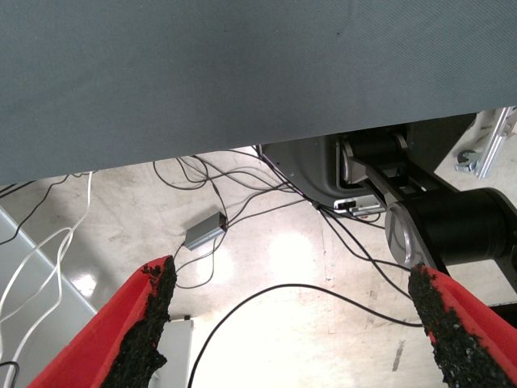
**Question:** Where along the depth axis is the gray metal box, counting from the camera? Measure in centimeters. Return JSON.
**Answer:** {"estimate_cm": 150.3}

